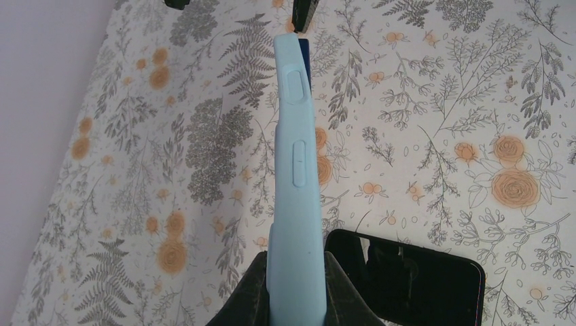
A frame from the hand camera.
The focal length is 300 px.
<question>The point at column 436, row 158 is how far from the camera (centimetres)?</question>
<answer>That's 31.6 centimetres.</answer>
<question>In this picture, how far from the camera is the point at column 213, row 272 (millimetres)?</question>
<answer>Depth: 362 millimetres.</answer>
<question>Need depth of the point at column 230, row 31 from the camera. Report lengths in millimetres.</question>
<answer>About 450 millimetres from the camera.</answer>
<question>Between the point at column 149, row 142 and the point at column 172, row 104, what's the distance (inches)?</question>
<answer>They're about 2.6 inches apart.</answer>
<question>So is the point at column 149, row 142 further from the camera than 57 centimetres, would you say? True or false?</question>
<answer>False.</answer>
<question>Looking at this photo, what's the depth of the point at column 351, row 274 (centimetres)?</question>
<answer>I'd say 30.7 centimetres.</answer>
